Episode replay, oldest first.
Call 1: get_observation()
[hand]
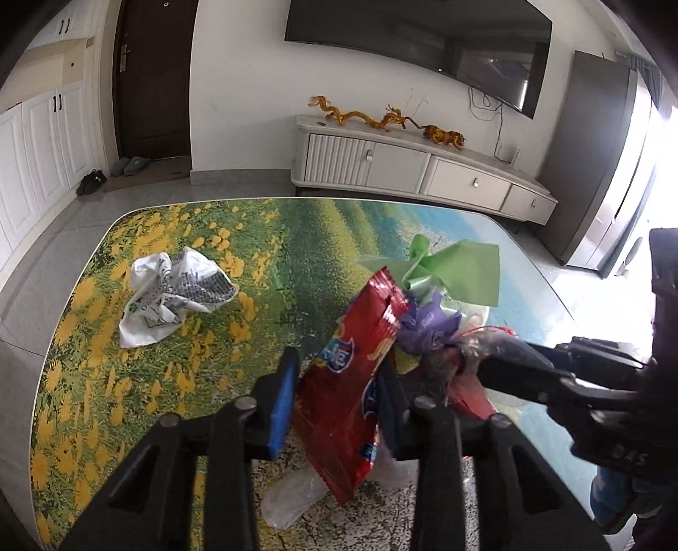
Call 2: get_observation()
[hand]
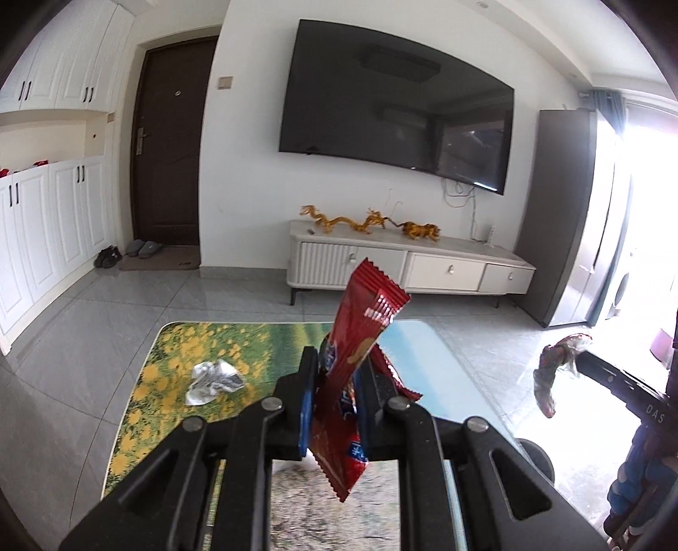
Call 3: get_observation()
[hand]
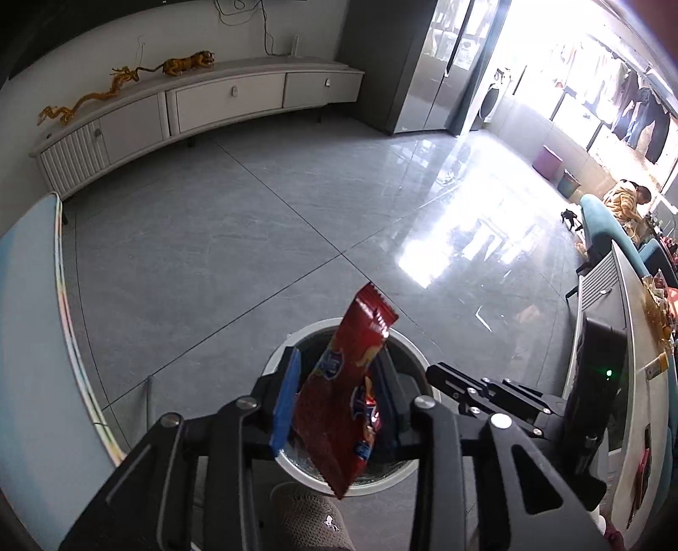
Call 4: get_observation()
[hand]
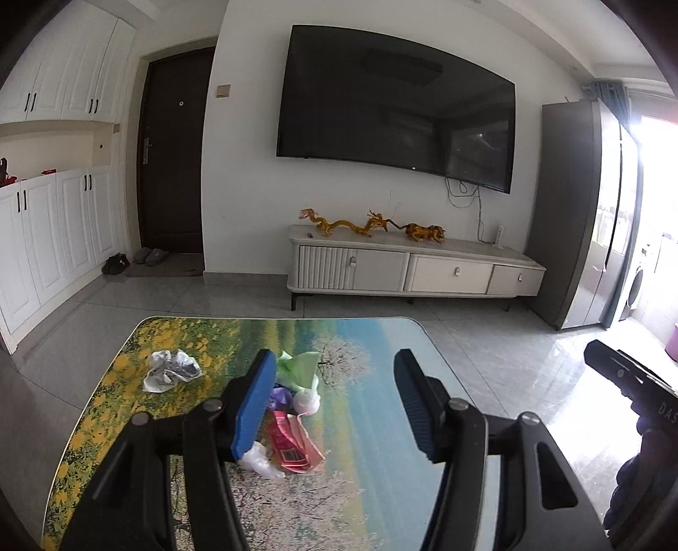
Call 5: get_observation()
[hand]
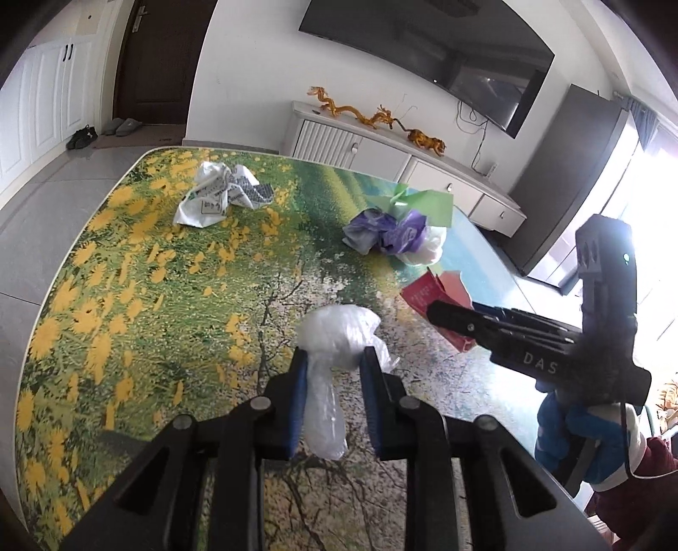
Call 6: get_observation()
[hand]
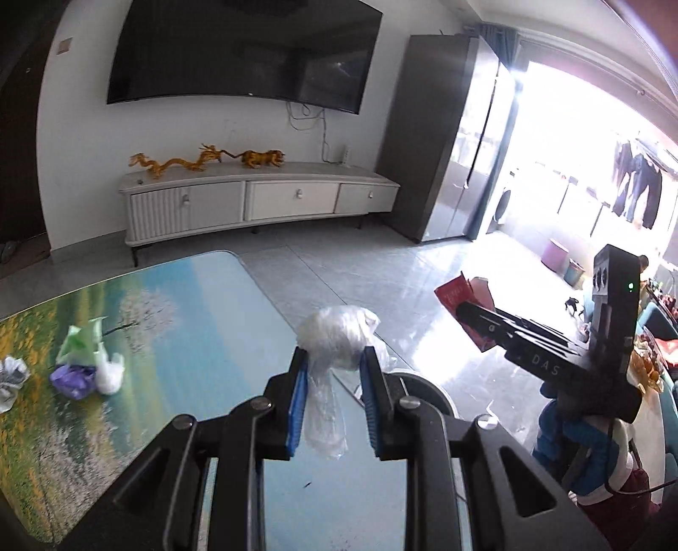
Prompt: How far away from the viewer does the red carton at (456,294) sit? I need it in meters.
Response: 0.211 meters

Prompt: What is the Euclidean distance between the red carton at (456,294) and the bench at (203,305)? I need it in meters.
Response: 0.320 meters

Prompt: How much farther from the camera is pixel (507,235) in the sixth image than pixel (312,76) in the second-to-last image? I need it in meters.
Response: 2.264 meters

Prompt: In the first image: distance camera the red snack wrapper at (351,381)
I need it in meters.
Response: 0.099 meters

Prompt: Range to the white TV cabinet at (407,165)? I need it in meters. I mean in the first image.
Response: 1.109 meters

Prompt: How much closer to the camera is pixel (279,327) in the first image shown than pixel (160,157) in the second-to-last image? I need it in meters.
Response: 0.088 meters

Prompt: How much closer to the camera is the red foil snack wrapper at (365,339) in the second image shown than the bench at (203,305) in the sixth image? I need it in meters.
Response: 0.241 meters

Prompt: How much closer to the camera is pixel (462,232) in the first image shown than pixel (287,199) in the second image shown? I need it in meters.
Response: 1.114 meters

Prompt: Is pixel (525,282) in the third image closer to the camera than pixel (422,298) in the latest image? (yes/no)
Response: yes

